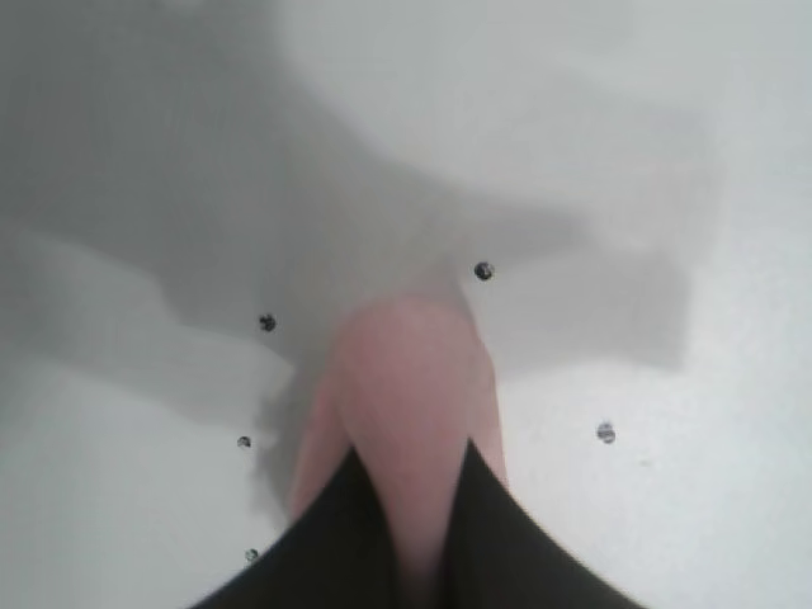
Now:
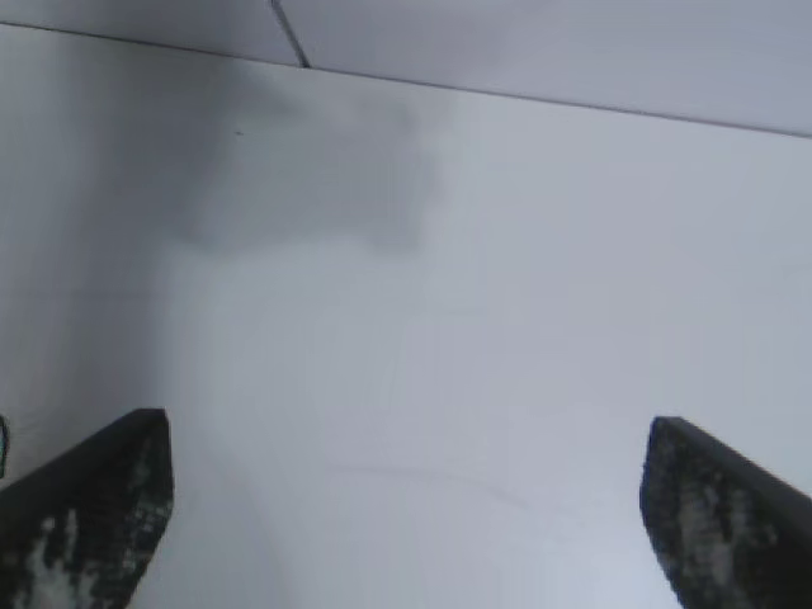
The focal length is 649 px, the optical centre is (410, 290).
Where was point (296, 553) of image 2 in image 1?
out of view
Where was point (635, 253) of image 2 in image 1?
out of view
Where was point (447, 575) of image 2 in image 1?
[337, 89]
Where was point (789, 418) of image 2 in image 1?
out of view
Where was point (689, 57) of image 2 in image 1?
out of view
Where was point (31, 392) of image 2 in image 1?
out of view
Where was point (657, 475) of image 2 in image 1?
on the gripper
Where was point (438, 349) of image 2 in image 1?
out of view
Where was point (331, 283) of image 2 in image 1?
out of view
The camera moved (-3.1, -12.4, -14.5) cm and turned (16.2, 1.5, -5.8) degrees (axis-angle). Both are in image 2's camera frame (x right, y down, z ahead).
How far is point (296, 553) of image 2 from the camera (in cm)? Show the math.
In image 1: out of view, so can't triangulate
Depth by eye ≈ 28.0 cm
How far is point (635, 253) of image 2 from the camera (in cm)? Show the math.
In image 1: out of view, so can't triangulate
Depth by eye ≈ 28.4 cm
